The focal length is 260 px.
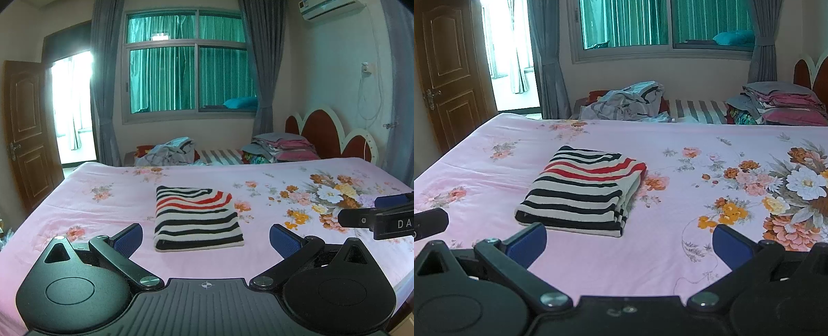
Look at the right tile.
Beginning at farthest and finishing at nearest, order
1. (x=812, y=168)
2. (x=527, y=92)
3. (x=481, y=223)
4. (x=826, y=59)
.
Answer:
(x=527, y=92), (x=826, y=59), (x=812, y=168), (x=481, y=223)

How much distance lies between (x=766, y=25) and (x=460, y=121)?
116.46 inches

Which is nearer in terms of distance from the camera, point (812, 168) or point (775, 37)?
point (812, 168)

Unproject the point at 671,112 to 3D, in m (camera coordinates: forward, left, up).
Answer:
(1.842, -0.375, 0.413)

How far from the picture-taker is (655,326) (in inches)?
1.89

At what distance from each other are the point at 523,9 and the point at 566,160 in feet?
12.545

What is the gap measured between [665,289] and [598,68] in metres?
2.096

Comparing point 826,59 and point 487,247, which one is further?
point 826,59

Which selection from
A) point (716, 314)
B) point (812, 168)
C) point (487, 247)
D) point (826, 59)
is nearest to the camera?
point (716, 314)

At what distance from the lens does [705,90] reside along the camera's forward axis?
2055 mm

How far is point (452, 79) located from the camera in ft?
6.563

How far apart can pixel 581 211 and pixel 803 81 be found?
6.927ft

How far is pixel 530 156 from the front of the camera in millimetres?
735

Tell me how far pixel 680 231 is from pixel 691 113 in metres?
1.534

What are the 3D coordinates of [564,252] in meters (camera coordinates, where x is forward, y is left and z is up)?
(0.418, 0.097, -0.146)

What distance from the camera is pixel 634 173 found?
1.866 ft

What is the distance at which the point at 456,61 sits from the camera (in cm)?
199.5

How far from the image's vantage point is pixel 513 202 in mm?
550

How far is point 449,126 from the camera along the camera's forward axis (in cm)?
205.6

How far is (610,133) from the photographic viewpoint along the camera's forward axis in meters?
0.845

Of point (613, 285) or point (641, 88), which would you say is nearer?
point (613, 285)

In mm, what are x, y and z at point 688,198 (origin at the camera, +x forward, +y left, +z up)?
(526, -142, -65)

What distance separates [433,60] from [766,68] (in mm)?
2984
